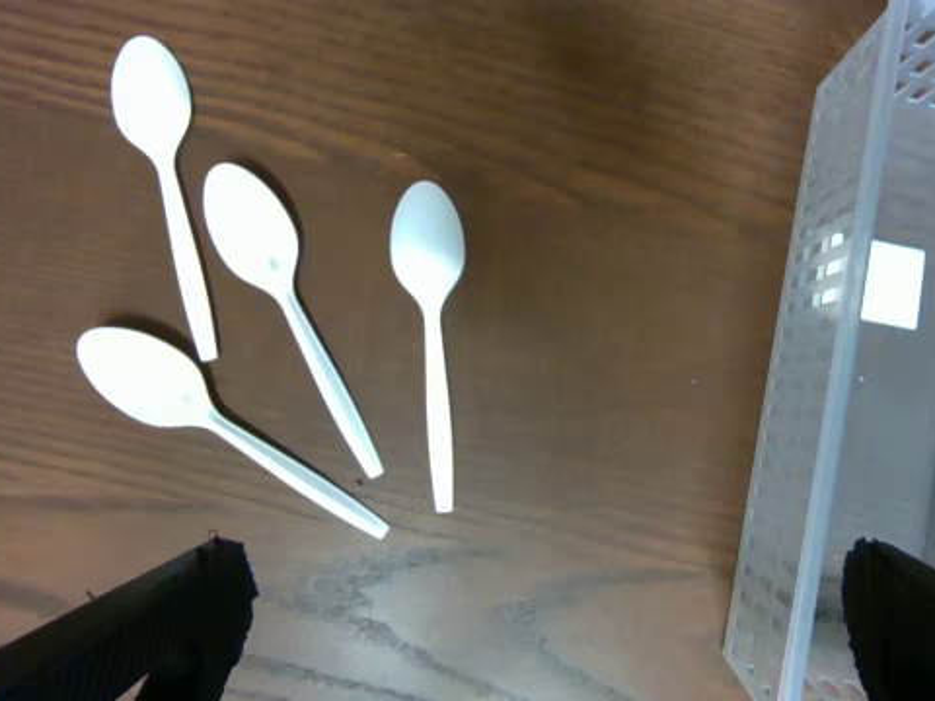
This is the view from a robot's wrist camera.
- In this picture, the white plastic spoon at x=248, y=217 is left of the gripper or right?
1) left 2) right
- 1
- Would moving the gripper 41 cm in its pointing direction leave it still before the white plastic spoon at x=248, y=217?
1) No 2) Yes
- 1
